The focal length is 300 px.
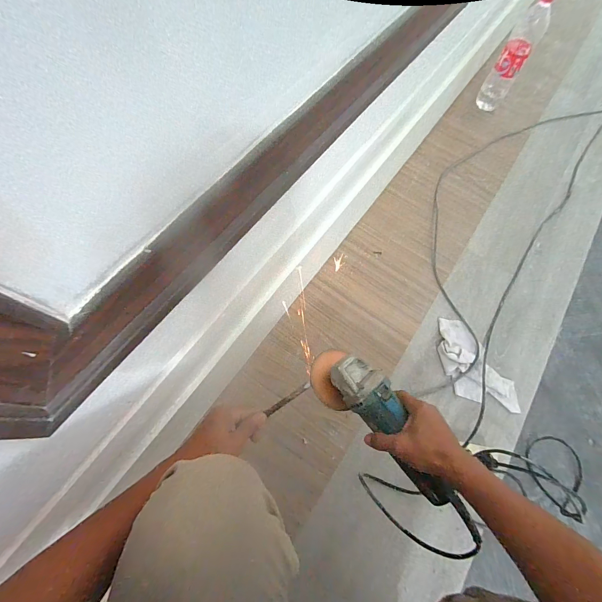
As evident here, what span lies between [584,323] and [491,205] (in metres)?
0.41

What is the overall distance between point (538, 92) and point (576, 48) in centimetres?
38.8

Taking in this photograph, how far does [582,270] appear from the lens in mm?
813

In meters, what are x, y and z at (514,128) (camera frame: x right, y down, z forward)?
(0.762, -0.616, 1.052)

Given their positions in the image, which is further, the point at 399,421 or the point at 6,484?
the point at 399,421

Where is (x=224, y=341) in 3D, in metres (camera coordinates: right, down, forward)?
(-0.132, 0.070, 0.536)

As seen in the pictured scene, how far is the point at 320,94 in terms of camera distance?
35.5 cm

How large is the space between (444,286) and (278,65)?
664 millimetres

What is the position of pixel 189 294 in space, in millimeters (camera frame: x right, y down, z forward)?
(-131, -7, 364)

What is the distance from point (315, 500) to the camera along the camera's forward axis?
2.016 feet

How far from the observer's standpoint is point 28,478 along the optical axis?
0.32 meters

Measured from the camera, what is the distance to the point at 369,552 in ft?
1.91

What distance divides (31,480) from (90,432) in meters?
0.06

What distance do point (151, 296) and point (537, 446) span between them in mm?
818

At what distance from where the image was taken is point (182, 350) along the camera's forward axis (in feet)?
1.44

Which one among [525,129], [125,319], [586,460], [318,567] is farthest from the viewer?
[525,129]

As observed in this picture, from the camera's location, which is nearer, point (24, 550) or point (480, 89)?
point (24, 550)

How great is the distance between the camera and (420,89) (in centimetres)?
69.9

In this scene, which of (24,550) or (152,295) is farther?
(24,550)

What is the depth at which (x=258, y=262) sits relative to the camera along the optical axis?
48.6 cm

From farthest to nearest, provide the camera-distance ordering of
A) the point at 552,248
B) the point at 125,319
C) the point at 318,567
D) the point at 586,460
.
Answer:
the point at 552,248
the point at 586,460
the point at 318,567
the point at 125,319

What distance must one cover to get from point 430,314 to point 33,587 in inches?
30.51

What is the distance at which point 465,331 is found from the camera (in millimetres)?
739
